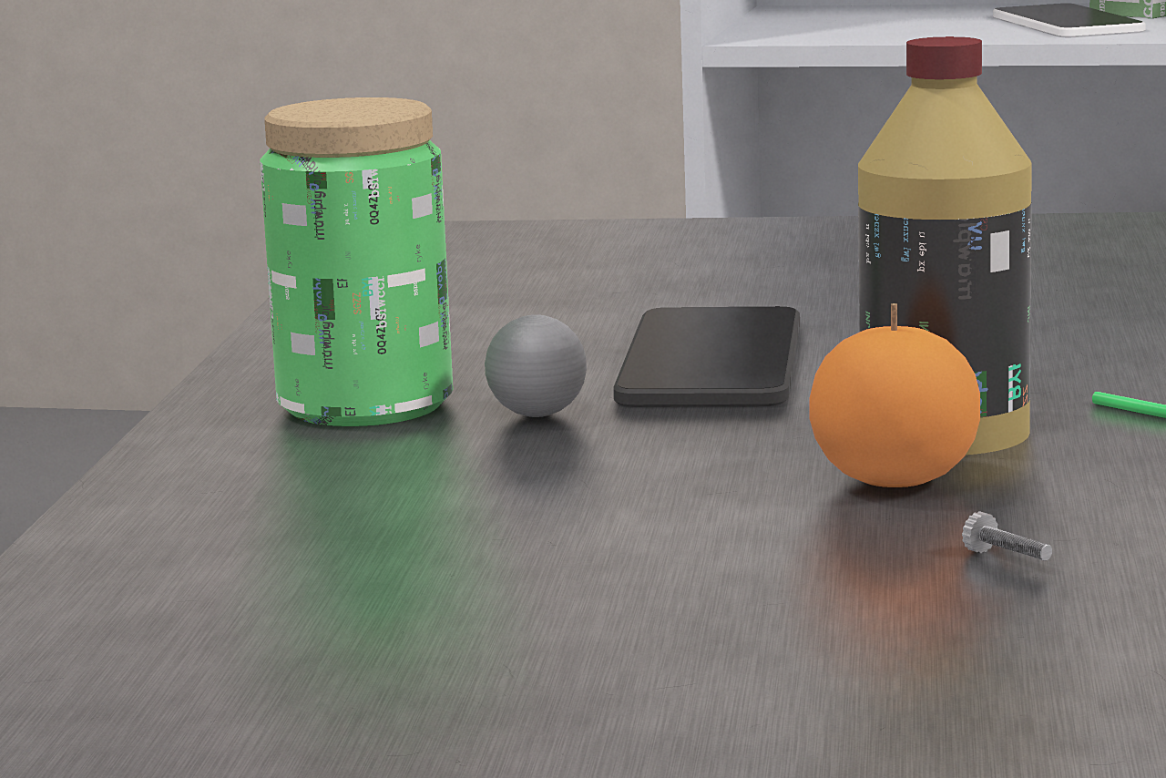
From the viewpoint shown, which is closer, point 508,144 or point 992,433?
point 992,433

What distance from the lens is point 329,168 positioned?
3.635 feet

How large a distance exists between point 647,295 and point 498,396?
246 mm

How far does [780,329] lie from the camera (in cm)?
124.9

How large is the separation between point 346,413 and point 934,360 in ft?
0.885

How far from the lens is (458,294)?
138.4 cm

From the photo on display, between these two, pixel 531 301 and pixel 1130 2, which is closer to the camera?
pixel 531 301

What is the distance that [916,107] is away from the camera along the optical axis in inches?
41.38

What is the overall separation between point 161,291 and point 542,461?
3.730 metres

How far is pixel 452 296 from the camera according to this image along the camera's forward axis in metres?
1.380

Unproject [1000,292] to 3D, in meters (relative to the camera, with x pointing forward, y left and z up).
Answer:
(1.053, -0.166, 0.038)

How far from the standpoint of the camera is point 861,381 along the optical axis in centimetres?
99.8

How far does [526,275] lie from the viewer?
142.3 centimetres

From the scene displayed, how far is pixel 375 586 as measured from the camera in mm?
935

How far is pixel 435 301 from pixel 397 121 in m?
0.082

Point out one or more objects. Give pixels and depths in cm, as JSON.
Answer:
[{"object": "ball", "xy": [536, 365], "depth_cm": 112.0}, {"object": "jar", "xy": [356, 261], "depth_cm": 111.7}]

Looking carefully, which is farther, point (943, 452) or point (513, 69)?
point (513, 69)

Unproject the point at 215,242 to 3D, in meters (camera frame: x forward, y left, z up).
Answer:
(4.681, 0.650, 0.259)
